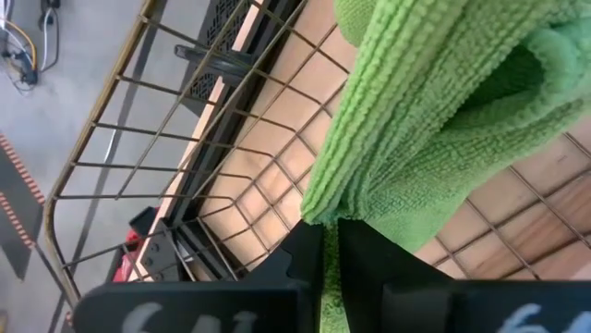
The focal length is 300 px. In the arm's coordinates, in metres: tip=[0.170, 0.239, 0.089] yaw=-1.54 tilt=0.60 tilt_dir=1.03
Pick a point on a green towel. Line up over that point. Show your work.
Green towel: pixel (468, 86)
Going straight down, the gripper lands at: (389, 193)
Error right in the image ≈ 0.045 m
Error up in the image ≈ 0.043 m
Image right, in the arm's axes = (cos(yaw), sin(yaw)) = (cos(-1.54), sin(-1.54)) = (0.031, -1.000)
Image up, in the arm's axes = (-sin(yaw), cos(yaw)) = (1.000, 0.031)
Move = error right × image right + error up × image up = 0.045 × (0.031, -1.000) + 0.043 × (1.000, 0.031) = (0.044, -0.044) m
Target = tip + move = (0.170, 0.239) + (0.044, -0.044) = (0.214, 0.195) m
Distance to move = √(0.044² + (-0.044)²) = 0.062 m
Lined up to begin with (within 0.02 m)? 0.062 ≥ 0.02, so no
